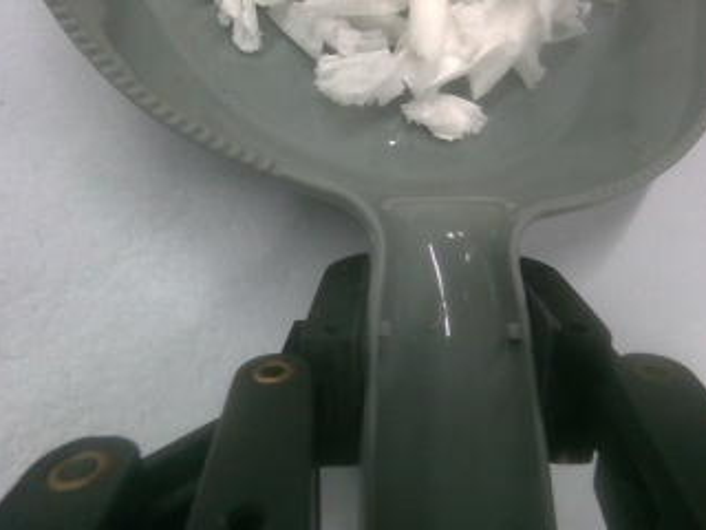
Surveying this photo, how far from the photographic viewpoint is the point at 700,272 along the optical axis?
0.442 feet

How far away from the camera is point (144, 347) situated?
108mm

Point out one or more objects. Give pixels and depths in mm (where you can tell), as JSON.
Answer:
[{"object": "pan", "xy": [607, 122]}, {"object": "scraps", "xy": [420, 45], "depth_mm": 106}]

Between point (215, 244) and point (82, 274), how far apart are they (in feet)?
0.094

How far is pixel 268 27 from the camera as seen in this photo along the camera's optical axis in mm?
113

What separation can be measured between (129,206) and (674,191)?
0.155m

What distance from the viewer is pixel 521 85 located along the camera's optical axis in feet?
0.397

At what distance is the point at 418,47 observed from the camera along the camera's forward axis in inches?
4.18

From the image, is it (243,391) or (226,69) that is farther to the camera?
(226,69)

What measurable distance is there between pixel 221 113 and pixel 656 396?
0.092 m

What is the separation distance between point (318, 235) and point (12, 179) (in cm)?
7.0

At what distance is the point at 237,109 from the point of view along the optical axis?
0.102 metres

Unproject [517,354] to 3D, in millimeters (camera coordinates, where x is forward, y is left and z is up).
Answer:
(73, -26, -14)

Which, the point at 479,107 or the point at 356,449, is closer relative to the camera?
the point at 356,449

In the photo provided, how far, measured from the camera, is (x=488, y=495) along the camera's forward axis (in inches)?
2.52

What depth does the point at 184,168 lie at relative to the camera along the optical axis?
0.120 metres

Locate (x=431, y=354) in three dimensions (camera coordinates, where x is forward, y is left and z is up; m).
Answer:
(0.075, -0.012, -0.014)
